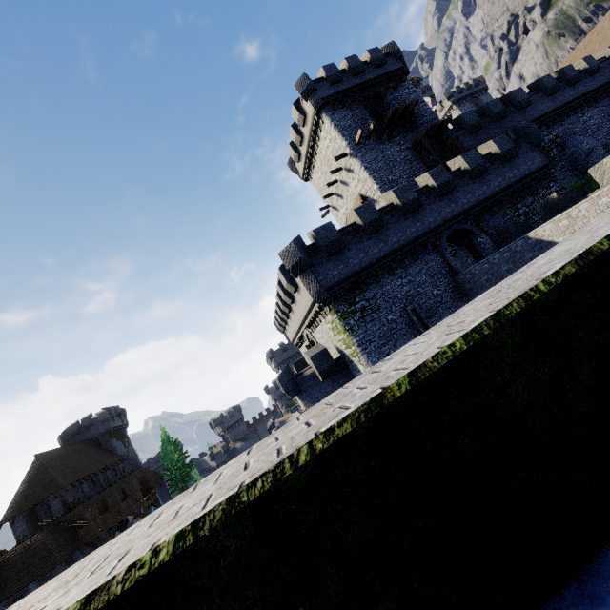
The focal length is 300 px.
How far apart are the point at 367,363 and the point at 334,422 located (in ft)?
55.1

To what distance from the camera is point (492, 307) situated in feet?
5.74

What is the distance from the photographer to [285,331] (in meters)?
36.5

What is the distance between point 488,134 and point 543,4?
9096cm

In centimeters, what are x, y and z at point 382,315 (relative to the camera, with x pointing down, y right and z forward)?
(65, 463, 1817)

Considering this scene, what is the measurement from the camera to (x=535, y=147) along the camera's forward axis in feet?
73.6

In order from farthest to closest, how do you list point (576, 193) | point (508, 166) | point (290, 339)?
point (290, 339) > point (508, 166) > point (576, 193)

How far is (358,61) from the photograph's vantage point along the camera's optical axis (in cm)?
2814

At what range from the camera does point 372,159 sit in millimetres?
26672

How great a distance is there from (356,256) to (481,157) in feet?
38.5

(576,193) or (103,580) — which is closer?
(103,580)

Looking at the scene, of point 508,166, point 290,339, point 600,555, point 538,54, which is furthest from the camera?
point 538,54

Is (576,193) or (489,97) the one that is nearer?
(576,193)

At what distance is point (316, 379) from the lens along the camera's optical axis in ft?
69.4

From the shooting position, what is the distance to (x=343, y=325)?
1794cm

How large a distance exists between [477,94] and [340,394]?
89948mm

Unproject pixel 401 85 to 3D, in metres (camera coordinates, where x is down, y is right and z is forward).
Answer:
(-21.14, 9.31, 29.34)

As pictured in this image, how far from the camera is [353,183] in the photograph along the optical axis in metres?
29.0

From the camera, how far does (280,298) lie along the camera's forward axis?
2636 centimetres

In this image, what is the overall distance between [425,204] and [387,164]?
8868 mm

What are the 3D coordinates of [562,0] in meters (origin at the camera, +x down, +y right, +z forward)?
(-72.82, 61.65, 72.94)

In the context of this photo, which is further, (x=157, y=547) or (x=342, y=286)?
(x=342, y=286)

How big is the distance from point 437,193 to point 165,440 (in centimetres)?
6005
